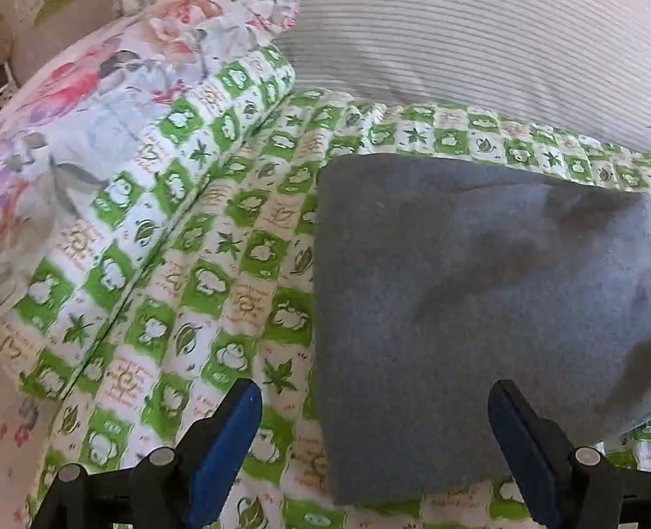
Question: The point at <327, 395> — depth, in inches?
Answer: Its depth is about 6.5in.

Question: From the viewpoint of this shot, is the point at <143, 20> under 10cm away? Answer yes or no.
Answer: no

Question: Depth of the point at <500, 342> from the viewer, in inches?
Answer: It's about 6.3in away.

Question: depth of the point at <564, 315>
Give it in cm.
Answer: Roughly 16.3cm.

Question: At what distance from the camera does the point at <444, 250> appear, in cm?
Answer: It's about 19.9cm away.

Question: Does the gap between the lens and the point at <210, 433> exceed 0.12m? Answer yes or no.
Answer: no

